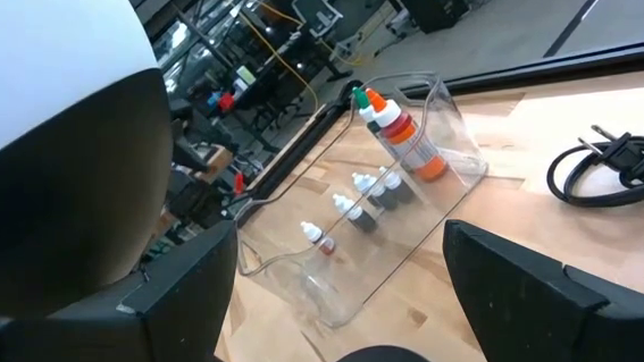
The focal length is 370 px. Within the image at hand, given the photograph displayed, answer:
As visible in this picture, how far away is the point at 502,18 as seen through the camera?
8.977 feet

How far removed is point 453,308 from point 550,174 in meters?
0.127

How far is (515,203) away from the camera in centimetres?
30.8

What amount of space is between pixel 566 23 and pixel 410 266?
237.6 centimetres

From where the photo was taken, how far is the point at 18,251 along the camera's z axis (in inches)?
3.54

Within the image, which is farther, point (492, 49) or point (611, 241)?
point (492, 49)

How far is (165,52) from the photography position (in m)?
4.055

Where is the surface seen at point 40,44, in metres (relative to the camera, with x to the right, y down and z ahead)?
(-0.072, -0.035, 0.092)

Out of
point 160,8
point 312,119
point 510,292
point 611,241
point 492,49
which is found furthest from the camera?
point 160,8

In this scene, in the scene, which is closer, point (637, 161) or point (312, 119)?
point (637, 161)

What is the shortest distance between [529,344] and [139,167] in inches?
4.65

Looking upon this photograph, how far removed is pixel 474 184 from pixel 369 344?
0.179 metres

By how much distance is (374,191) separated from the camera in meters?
0.342

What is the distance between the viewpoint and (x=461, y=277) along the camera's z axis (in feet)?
0.340

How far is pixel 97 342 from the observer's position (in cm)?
4.6

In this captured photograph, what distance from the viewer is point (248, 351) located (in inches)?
16.85

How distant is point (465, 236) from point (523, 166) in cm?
27.1

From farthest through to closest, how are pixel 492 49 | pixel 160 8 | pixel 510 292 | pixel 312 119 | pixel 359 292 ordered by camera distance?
pixel 160 8 > pixel 492 49 > pixel 312 119 > pixel 359 292 > pixel 510 292

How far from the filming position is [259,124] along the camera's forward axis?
15.557 ft

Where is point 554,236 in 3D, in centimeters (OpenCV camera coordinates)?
(16.4, 3.9, 26.3)

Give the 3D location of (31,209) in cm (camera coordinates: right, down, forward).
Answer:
(-7.2, 0.7, 9.0)

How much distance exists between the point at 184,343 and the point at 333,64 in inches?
216.28

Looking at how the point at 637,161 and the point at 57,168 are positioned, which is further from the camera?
the point at 637,161
